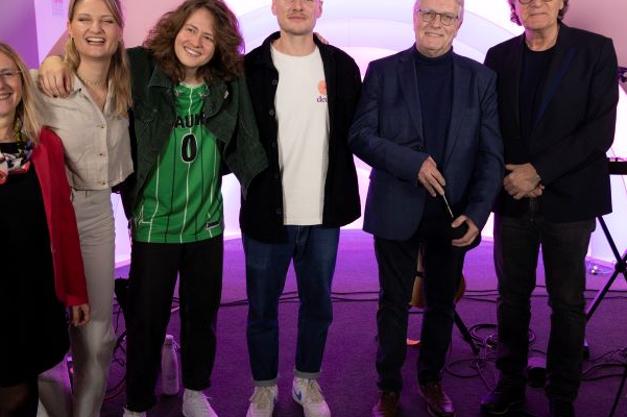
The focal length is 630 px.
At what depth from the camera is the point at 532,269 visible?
2.82 m

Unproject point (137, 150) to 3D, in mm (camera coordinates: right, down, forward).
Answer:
(-671, -220, 2373)

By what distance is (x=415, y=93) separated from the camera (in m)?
2.59

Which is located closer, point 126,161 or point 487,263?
point 126,161

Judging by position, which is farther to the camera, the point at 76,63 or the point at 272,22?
the point at 272,22

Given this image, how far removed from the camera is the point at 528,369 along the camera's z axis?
11.0ft

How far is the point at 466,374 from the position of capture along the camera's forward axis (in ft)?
11.2

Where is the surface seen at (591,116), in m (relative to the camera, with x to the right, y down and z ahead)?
(1.13, -0.38, 2.66)

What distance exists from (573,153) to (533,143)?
0.16m

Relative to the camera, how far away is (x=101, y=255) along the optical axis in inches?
93.8

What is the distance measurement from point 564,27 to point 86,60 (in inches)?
75.2

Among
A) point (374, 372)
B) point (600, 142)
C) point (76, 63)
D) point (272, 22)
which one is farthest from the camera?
point (272, 22)

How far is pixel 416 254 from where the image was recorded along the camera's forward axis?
279cm

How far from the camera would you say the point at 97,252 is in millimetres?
2370

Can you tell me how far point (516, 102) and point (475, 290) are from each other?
253 centimetres

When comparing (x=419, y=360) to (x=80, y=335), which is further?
(x=419, y=360)

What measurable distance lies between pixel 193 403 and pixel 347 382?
0.91 m

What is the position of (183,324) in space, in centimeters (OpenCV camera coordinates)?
(-55, 49, 266)

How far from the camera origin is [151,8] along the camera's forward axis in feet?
13.9

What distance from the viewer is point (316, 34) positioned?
8.82ft

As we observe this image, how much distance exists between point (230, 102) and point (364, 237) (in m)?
4.35

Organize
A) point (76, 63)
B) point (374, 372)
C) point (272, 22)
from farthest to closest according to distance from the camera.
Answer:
point (272, 22)
point (374, 372)
point (76, 63)

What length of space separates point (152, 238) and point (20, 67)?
78cm
